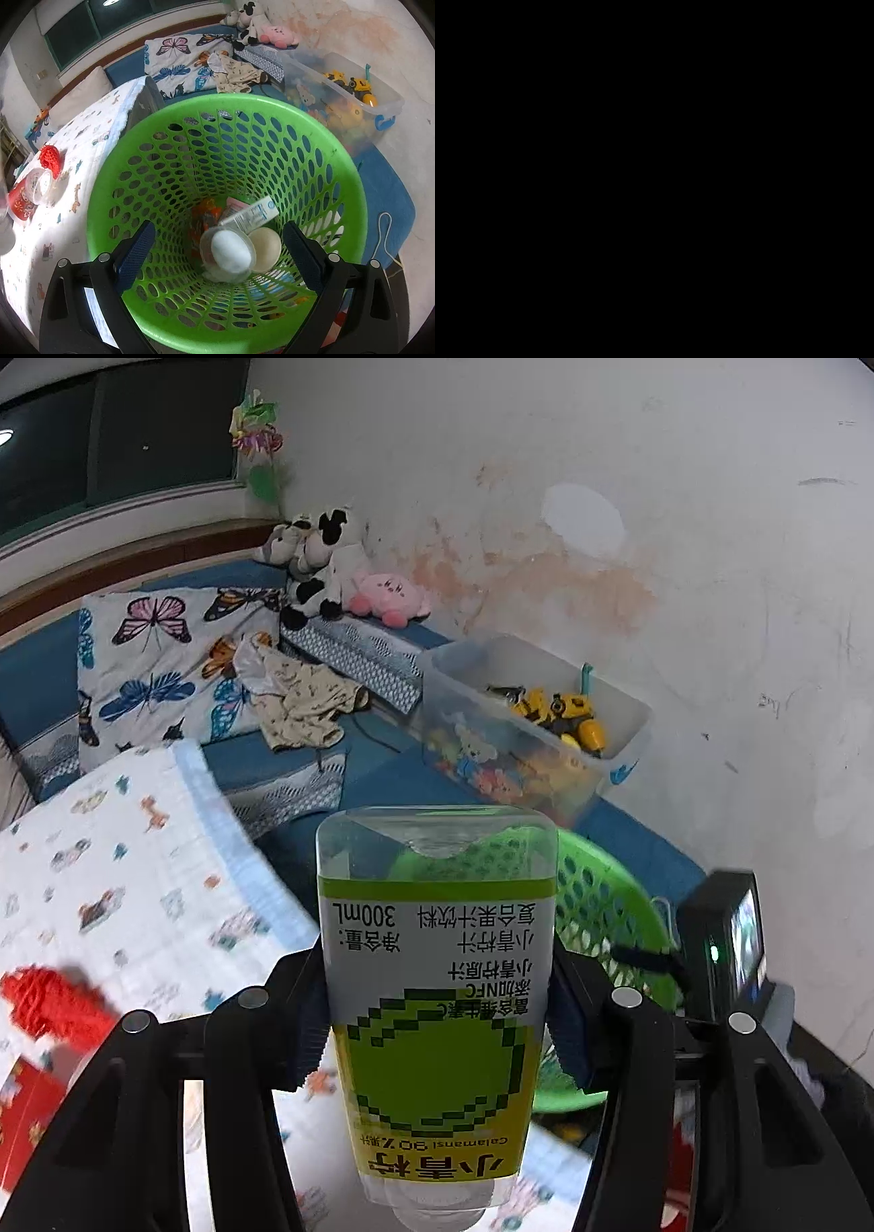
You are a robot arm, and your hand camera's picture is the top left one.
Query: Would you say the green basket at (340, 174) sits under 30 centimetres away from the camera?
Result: Yep.
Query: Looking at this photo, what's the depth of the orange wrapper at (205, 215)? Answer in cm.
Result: 34.2 centimetres.
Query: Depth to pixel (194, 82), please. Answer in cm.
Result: 84.6 centimetres.
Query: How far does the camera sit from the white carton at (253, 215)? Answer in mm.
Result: 284 millimetres.
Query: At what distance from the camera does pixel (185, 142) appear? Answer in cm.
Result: 23.7 centimetres.
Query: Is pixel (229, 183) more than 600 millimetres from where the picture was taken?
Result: Nope.
